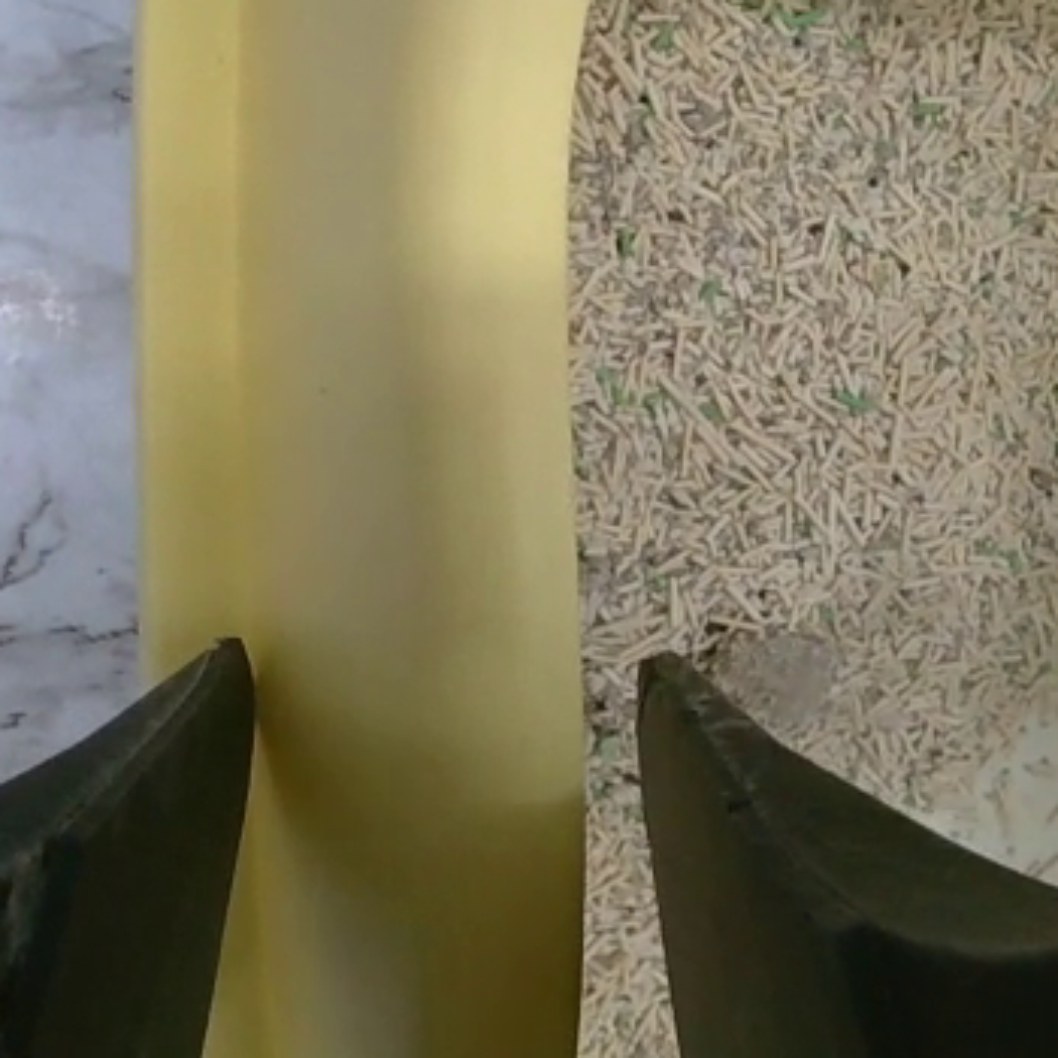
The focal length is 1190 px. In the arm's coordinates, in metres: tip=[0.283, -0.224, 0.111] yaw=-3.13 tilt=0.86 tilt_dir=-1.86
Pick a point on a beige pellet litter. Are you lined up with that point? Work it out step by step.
Beige pellet litter: pixel (887, 213)
Spot straight below the gripper: (444, 677)
Offset right in the picture ≈ 0.123 m
Offset up in the picture ≈ 0.080 m
Picture right, in the arm's axes = (cos(yaw), sin(yaw)) = (cos(-3.13), sin(-3.13)) = (-1.000, -0.012)
Picture up, in the arm's axes = (-sin(yaw), cos(yaw)) = (0.012, -1.000)
Move = offset right × picture right + offset up × picture up = 0.123 × (-1.000, -0.012) + 0.080 × (0.012, -1.000) = (-0.122, -0.081) m
Target = tip + move = (0.283, -0.224) + (-0.122, -0.081) = (0.161, -0.305) m
Length of the move = √((-0.122)² + (-0.081)²) = 0.146 m
Lined up (within 0.02 m)? 0.146 ≥ 0.02, so no
